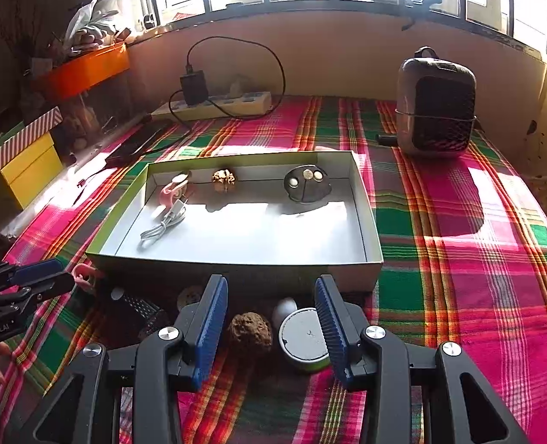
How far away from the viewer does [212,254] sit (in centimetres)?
22.7

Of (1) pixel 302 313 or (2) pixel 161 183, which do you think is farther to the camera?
(2) pixel 161 183

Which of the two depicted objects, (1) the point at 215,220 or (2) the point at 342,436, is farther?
(1) the point at 215,220

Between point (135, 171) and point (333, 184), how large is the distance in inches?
11.39

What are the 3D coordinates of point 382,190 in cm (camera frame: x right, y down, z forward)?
(12.0, -3.4, 27.0)

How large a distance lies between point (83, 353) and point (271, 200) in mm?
228

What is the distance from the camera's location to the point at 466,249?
0.20m

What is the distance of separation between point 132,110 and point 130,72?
0.358 feet

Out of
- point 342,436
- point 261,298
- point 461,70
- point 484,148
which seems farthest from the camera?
point 484,148

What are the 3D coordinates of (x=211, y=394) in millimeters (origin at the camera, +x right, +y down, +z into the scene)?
(-39, 111, 141)

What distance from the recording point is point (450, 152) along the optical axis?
0.29 meters

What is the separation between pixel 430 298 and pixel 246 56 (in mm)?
563

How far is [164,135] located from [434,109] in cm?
44.9

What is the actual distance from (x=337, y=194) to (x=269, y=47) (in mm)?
408

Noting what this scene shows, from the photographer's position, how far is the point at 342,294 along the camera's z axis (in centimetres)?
18.7

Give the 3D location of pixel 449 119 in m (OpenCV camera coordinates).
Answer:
(0.223, -0.128, 0.261)

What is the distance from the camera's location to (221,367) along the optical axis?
0.15 metres

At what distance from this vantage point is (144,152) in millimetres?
403

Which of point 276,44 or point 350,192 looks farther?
point 276,44

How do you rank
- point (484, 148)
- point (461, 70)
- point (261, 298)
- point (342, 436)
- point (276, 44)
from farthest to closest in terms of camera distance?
point (276, 44)
point (484, 148)
point (461, 70)
point (261, 298)
point (342, 436)

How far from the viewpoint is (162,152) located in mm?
397

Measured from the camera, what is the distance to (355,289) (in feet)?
0.60

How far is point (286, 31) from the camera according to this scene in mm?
442
